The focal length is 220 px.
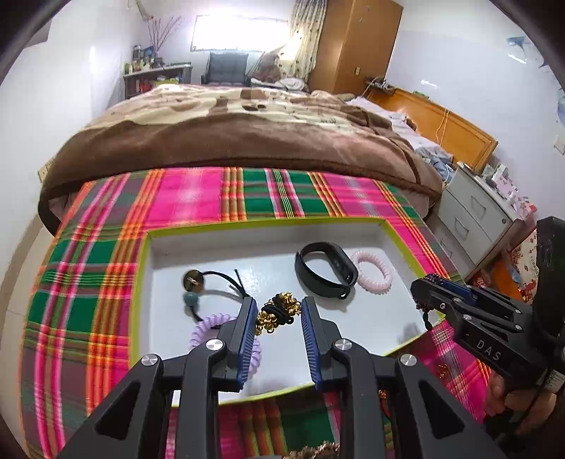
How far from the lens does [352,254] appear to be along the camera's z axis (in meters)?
0.245

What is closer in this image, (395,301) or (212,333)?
(212,333)

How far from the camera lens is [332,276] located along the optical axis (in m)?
0.219

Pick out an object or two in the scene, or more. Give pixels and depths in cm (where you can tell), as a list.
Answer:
- pink coil ring [374, 272]
- black band [326, 270]
- purple coil ring [208, 326]
- brown blanket [247, 130]: 62.7 cm

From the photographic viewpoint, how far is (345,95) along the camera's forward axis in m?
1.676

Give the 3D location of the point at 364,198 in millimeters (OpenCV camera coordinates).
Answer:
(145, -83, 345)

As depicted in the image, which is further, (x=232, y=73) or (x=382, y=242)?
(x=232, y=73)

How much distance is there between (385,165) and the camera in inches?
29.09

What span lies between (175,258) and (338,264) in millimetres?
164

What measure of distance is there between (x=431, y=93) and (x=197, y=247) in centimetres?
197.2

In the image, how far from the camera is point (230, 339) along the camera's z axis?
0.262 ft

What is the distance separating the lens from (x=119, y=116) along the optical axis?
53.7cm

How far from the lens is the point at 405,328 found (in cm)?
18.7

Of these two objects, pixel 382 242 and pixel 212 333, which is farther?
pixel 382 242

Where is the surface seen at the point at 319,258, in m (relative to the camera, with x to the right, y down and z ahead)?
(0.042, 0.013, 0.231)

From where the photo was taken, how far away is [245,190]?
295 mm

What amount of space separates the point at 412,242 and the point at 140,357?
0.359 meters

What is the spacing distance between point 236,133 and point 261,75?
2111 mm
